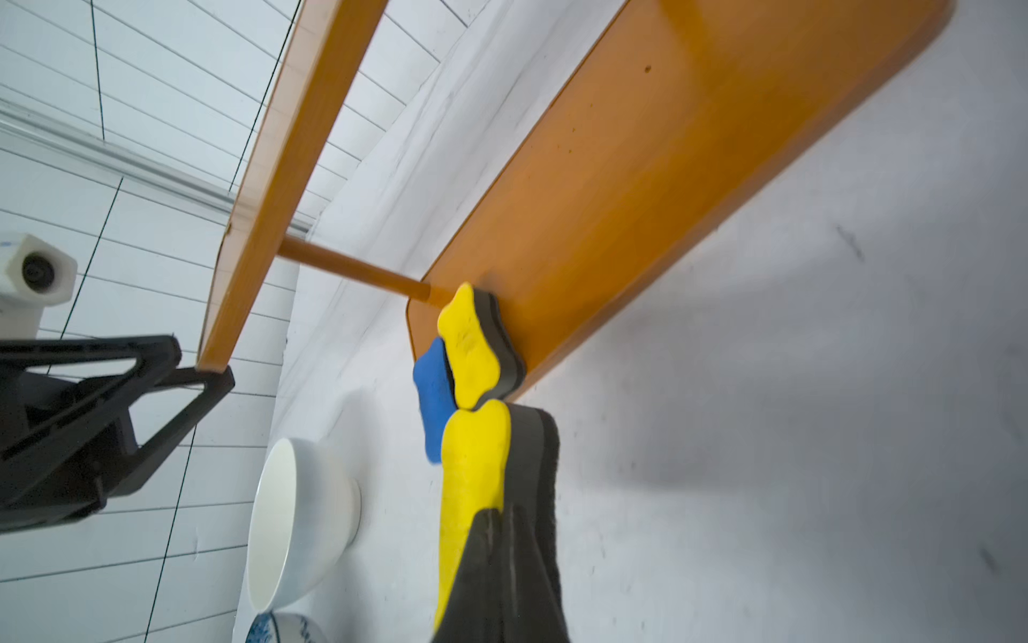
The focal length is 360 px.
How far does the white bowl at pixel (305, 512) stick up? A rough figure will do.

63 mm

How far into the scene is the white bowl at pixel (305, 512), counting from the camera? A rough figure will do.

267 mm

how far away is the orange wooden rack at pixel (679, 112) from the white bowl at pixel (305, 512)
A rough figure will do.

335 mm

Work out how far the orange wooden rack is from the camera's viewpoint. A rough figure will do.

169 mm

